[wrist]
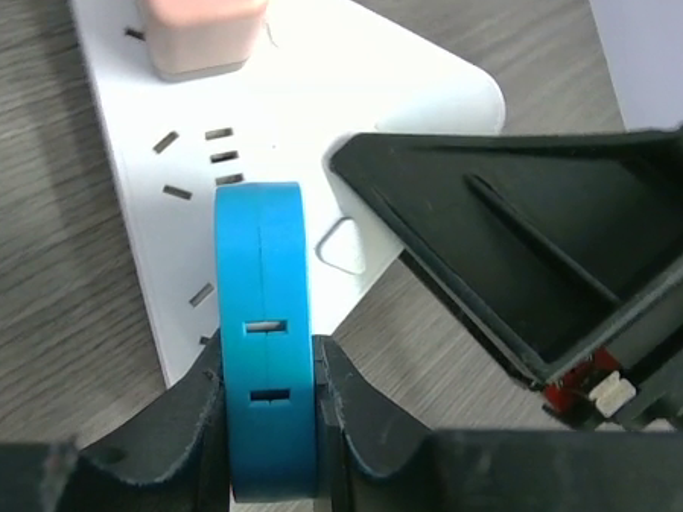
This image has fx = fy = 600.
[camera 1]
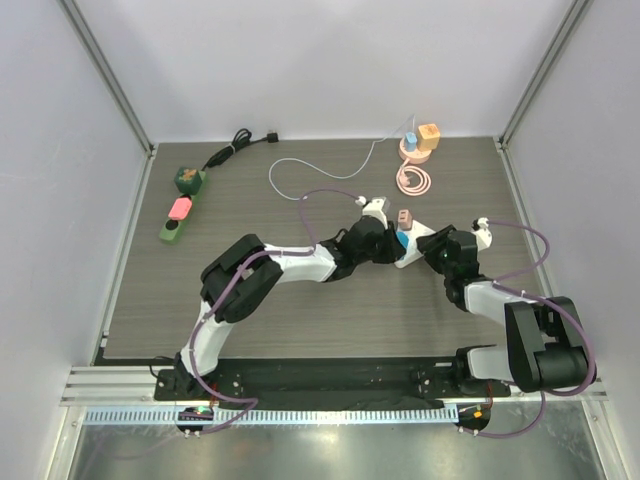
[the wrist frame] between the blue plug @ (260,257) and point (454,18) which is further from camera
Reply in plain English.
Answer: From the camera's viewpoint, the farther of the blue plug @ (260,257) and point (454,18) is point (454,18).
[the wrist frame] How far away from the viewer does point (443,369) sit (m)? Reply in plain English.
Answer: The camera sees point (443,369) at a depth of 0.271 m.
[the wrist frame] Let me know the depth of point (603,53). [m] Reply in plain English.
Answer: Along the camera's viewing axis, point (603,53) is 0.411 m out.
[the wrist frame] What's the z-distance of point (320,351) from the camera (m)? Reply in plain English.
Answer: Point (320,351) appears at a camera distance of 0.130 m.
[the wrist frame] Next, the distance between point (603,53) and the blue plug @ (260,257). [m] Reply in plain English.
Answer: The direct distance between point (603,53) and the blue plug @ (260,257) works out to 0.377 m.
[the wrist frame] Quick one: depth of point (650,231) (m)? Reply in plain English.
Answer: The camera is separated from point (650,231) by 0.146 m.
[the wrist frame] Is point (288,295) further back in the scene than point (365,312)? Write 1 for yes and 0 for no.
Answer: 0
